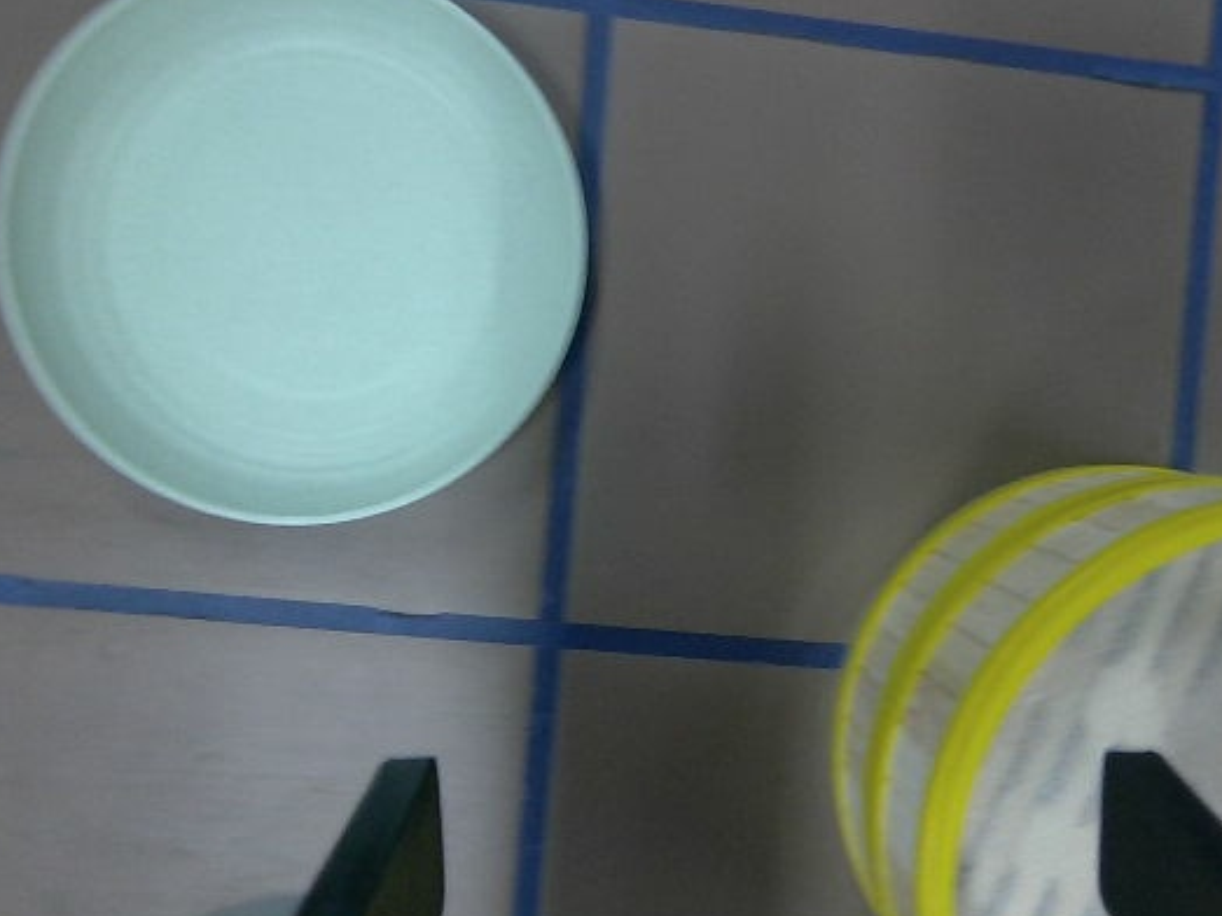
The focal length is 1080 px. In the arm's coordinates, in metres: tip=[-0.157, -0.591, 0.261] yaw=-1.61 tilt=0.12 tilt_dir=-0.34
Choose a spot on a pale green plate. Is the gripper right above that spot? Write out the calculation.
Pale green plate: pixel (290, 206)
Where the gripper would land: (687, 547)
Error right in the image ≈ -0.150 m
Error up in the image ≈ 0.133 m
Image right, in the arm's axes = (cos(yaw), sin(yaw)) = (cos(-1.61), sin(-1.61)) = (-0.039, -0.999)
Image up, in the arm's axes = (-sin(yaw), cos(yaw)) = (0.999, -0.039)
Move = error right × image right + error up × image up = -0.150 × (-0.039, -0.999) + 0.133 × (0.999, -0.039) = (0.139, 0.145) m
Goal = tip + move = (-0.157, -0.591) + (0.139, 0.145) = (-0.018, -0.446) m
Distance to move = √(0.139² + 0.145²) = 0.201 m
Lined up (within 0.02 m)? 0.201 ≥ 0.02, so no
